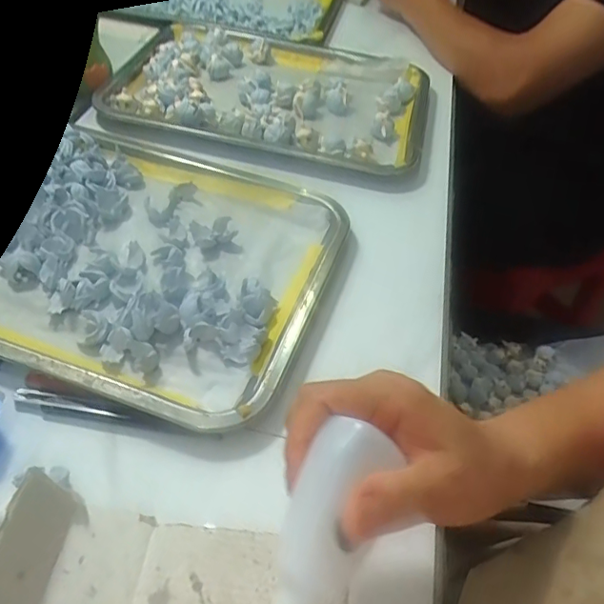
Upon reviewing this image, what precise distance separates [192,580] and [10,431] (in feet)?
0.48

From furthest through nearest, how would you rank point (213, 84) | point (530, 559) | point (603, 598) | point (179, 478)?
point (213, 84) > point (179, 478) > point (530, 559) > point (603, 598)

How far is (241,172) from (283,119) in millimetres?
89

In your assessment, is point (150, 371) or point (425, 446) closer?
point (425, 446)

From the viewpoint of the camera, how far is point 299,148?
22.36 inches

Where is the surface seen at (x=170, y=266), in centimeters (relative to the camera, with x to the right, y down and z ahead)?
(-10.4, -2.8, 43.9)

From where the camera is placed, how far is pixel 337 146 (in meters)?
0.57

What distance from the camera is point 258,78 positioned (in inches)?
25.81

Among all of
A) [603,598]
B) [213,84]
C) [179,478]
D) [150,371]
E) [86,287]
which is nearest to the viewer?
[603,598]

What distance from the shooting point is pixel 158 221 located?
0.48 meters

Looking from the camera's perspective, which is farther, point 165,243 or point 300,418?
point 165,243

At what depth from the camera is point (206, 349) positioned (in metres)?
0.39

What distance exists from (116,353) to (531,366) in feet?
2.07

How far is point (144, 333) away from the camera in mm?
391

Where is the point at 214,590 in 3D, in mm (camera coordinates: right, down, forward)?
(-46, 151, 291)

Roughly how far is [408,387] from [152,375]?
19.9 cm

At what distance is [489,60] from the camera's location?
0.77m

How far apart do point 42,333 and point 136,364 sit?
0.07 m

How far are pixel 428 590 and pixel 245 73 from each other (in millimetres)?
573

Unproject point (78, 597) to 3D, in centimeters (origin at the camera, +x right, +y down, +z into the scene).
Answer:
(-11.3, 15.0, 28.1)

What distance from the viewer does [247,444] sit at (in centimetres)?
34.5

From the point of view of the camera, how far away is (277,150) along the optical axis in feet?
1.84
